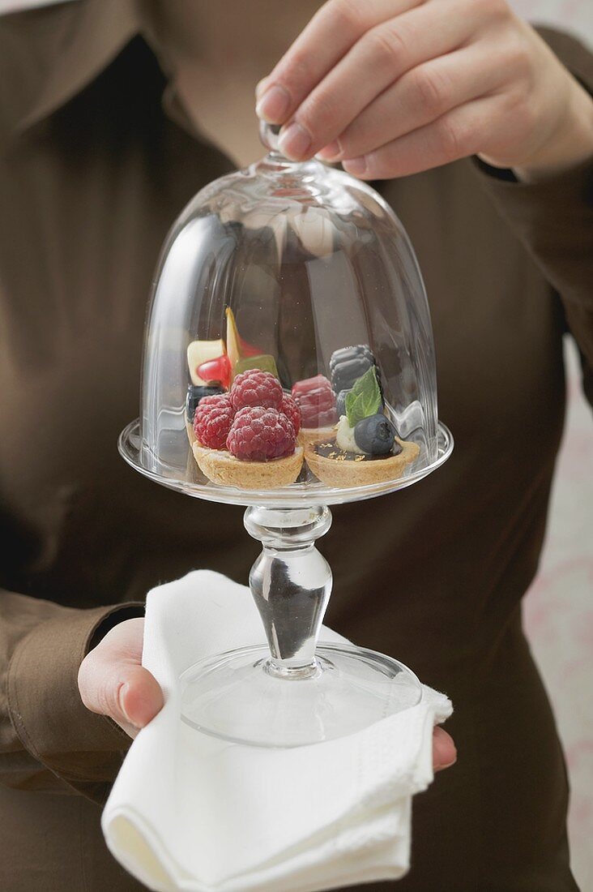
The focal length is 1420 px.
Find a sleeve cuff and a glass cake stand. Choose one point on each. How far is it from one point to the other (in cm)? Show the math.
Sleeve cuff: at (61, 699), depth ≈ 58.1 cm
Glass cake stand: at (301, 336), depth ≈ 57.1 cm
Offset across the image ≈ 17.8 cm
Depth offset = 58.1 - 57.1 = 1.0 cm
Straight-line distance = sqrt(offset across the image^2 + depth offset^2) = sqrt(17.8^2 + 1.0^2) = 17.8 cm
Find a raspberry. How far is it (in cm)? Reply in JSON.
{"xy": [260, 435], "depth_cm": 53.2}
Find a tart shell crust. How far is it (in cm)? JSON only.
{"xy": [360, 467], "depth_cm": 54.2}
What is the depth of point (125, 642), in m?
0.570
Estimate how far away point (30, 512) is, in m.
0.778
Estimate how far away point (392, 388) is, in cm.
58.6
